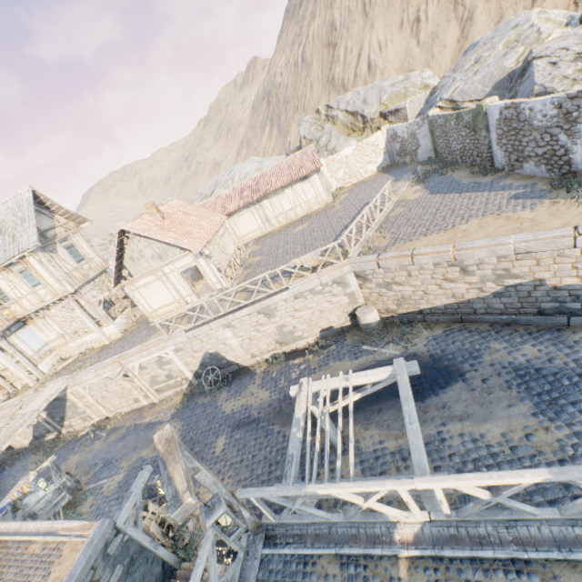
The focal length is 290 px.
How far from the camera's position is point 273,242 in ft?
72.8

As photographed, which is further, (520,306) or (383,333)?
(383,333)

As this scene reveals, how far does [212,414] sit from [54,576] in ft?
24.8

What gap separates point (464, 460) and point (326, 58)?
213 ft

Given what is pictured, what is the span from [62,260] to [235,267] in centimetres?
1036

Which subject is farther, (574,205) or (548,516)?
(574,205)

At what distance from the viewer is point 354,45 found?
47625 mm

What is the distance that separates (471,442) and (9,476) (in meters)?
25.0

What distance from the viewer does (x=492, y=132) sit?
1386 cm

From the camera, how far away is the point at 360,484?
4.29m

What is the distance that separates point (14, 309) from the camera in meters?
18.1

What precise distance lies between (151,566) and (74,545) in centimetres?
215

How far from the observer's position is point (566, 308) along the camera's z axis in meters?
9.57

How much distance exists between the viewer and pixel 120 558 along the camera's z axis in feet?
24.2

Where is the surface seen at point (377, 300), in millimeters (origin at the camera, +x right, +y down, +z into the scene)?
(4085, 449, 13688)

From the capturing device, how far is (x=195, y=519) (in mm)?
9914

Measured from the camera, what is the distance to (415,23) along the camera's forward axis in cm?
4053

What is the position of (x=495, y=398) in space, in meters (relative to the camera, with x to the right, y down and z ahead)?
(6.21, 3.28, 8.85)

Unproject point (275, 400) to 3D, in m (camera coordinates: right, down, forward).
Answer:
(-0.67, 4.86, 12.91)

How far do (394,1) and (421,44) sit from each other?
11939 mm

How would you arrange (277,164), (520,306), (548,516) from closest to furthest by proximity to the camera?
(548,516) → (520,306) → (277,164)

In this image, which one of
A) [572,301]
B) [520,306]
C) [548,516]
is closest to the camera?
[548,516]
